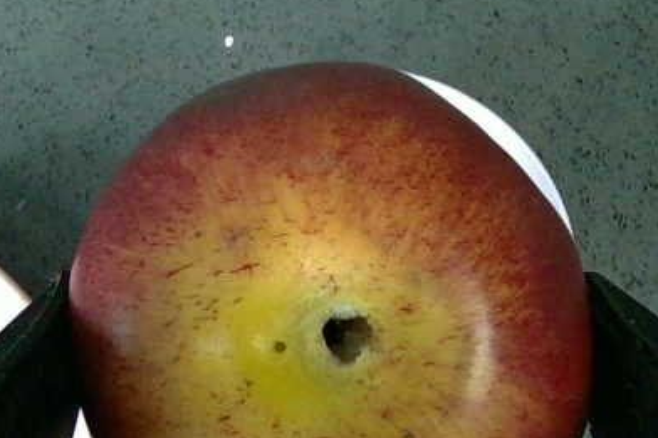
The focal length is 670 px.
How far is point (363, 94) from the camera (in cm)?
8.5
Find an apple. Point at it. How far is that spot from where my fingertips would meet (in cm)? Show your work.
Where the fingertips would meet: pixel (317, 300), depth ≈ 10.2 cm
Apple: pixel (329, 299), depth ≈ 7.5 cm
Ahead = object depth − fingertip depth = 7.5 − 10.2 = -2.7 cm
Right of the fingertips ≈ -0.1 cm
Down from the fingertips ≈ -0.6 cm
Distance = √(ahead² + right² + down²) = √((-2.7)² + (-0.1)² + (-0.6)²) = 2.8 cm
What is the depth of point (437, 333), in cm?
7.4
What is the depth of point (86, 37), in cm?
29.2
